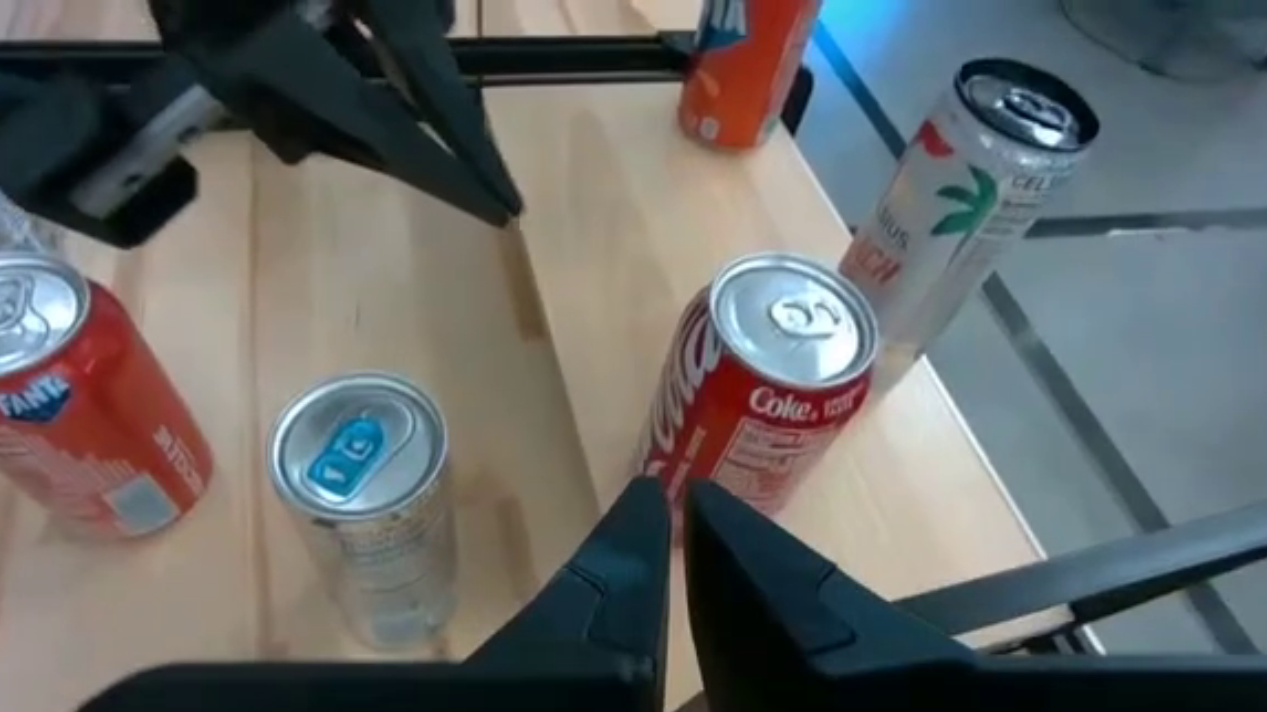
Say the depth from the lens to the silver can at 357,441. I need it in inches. ~8.5 inches
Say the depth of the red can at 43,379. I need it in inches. ~9.1 inches
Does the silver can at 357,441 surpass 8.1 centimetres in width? No
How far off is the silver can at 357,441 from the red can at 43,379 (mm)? ~110 millimetres
